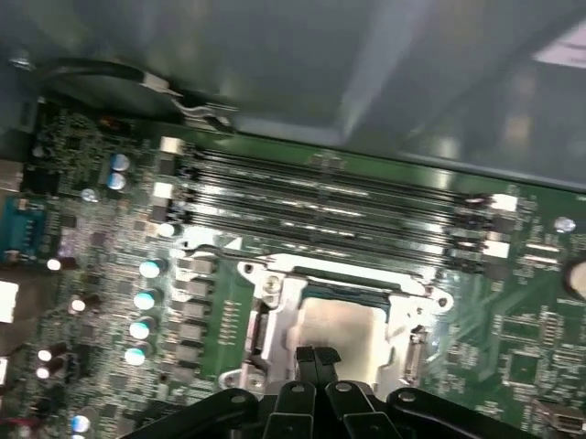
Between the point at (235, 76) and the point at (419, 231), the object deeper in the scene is the point at (419, 231).
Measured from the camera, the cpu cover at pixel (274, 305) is 16.9 centimetres away.
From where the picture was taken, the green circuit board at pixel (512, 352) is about 17.4 centimetres away.
